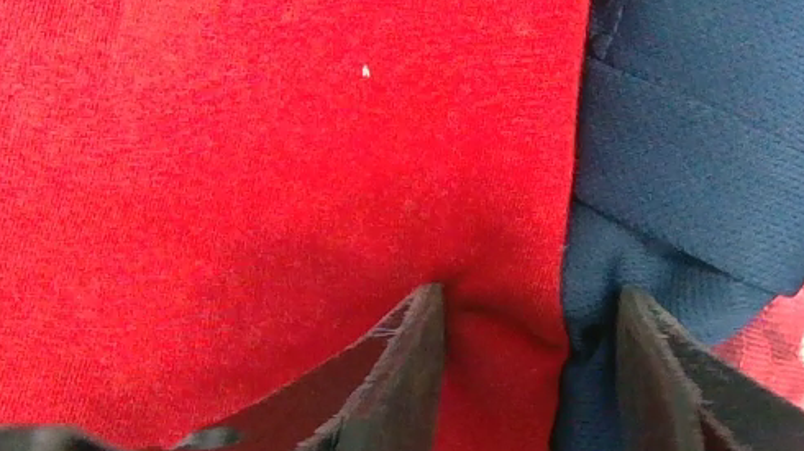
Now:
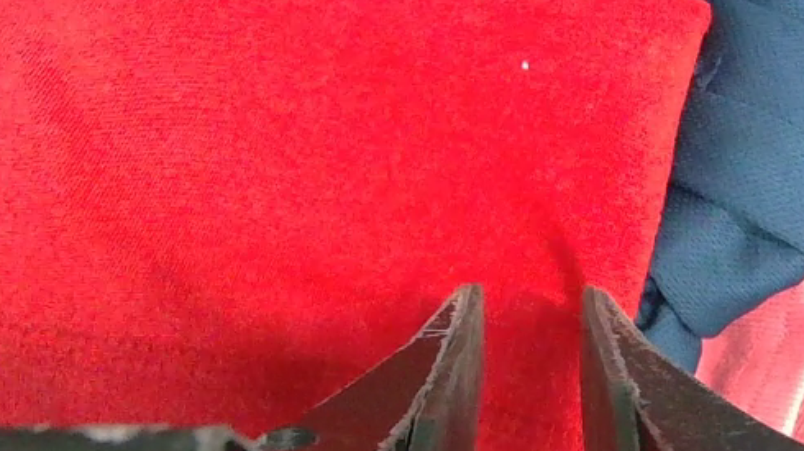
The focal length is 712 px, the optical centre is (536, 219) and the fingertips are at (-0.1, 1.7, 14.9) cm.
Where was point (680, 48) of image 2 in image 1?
[563, 16]
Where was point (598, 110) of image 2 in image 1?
[465, 128]
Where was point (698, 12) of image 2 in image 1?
out of view
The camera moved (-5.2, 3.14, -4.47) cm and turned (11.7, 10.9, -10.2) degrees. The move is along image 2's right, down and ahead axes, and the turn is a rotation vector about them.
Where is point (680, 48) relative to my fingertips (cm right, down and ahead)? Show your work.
Same point in image 1: (563, 16)
Lens distortion: small
Corrected for the turn = (563, 16) rotated by (-11.7, -10.9, 10.2) degrees = (450, 161)
Shift in x = 450 − 680 = -230 px
Pixels from centre = 450 − 536 = -86 px
Depth = (focal length × move right − pixels from centre × move ahead) / shift = (712 × (-5.2) − (-86) × (-4.47)) / (-230) = (-3702.4 − 384.42) / (-230) = -4086.82 / (-230) = 17.8 cm
Right of the camera = (x − centre x) × depth / focal length = (680 − 536) × 17.8 / 712 = 3.6 cm
Down from the camera = (y − centre y) × depth / focal length = (48 − 219) × 17.8 / 712 = -4.3 cm
Offset = (right, down, depth) − fingertips = (3.6, -4.3, 17.8) − (-0.1, 1.7, 14.9) = (3.7, -6.0, 2.9) cm
Between the fingers? no
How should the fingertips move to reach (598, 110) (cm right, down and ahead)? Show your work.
Same point in image 1: (465, 128)
Lens distortion: small
Corrected for the turn = (465, 128) rotated by (-11.7, -10.9, 10.2) degrees = (330, 249)
Shift in x = 330 − 598 = -268 px
Pixels from centre = 330 − 536 = -206 px
Depth = (focal length × move right − pixels from centre × move ahead) / shift = (712 × (-5.2) − (-206) × (-4.47)) / (-268) = (-3702.4 − 920.82) / (-268) = -4623.22 / (-268) = 17.3 cm
Right of the camera = (x − centre x) × depth / focal length = (598 − 536) × 17.3 / 712 = 1.5 cm
Down from the camera = (y − centre y) × depth / focal length = (110 − 219) × 17.3 / 712 = -2.6 cm
Offset = (right, down, depth) − fingertips = (1.5, -2.6, 17.3) − (-0.1, 1.7, 14.9) = (1.6, -4.3, 2.4) cm
Between the fingers? no
